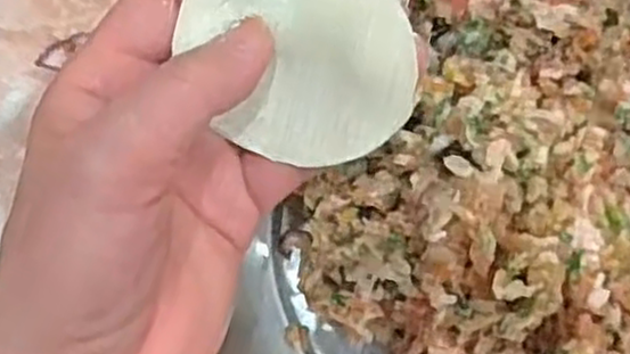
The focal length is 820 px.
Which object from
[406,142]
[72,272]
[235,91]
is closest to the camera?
[72,272]

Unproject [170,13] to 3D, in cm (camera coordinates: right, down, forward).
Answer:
(-4.3, -4.8, 23.9)

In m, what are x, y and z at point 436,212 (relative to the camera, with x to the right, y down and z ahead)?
(0.042, 0.012, 0.284)

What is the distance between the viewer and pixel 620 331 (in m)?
0.30

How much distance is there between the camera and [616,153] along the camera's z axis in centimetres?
31.1

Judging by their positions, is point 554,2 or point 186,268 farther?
point 554,2

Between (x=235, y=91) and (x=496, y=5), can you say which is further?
(x=496, y=5)

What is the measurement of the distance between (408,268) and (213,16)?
0.12 meters

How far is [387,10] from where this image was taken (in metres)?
0.22

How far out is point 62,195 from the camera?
201 millimetres

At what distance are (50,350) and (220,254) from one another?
0.07 meters

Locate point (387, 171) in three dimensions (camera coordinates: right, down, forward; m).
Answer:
(0.027, -0.002, 0.299)

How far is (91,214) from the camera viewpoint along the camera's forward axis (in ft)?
0.65

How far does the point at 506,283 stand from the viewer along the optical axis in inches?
10.77

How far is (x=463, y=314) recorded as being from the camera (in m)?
0.28

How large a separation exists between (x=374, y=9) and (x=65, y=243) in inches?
3.96

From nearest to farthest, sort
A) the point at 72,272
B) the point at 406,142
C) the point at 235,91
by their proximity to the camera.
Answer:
the point at 72,272 → the point at 235,91 → the point at 406,142

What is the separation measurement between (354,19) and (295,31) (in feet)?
0.06

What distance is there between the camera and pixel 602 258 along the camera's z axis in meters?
0.29

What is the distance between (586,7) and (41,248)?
20.8cm

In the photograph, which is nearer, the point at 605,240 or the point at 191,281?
the point at 191,281

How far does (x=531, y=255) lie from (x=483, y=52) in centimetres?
8.7

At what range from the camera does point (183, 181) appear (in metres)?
0.25
